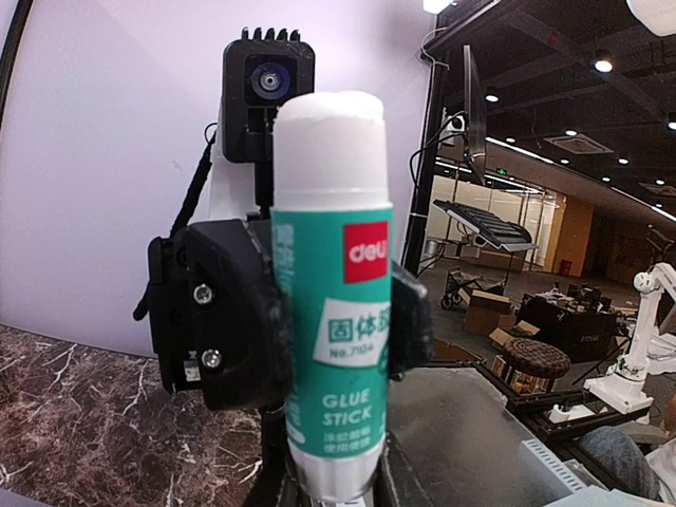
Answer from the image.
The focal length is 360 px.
Robot, how far are your fingertips from the white cap at (330, 134) in centimetres? Digits only. Answer: 8.1
Lining up with the glue stick at (332, 211) — what's the left/right and up/down move for the gripper in centimetres? Answer: 0.2 to the left; 6.9 up
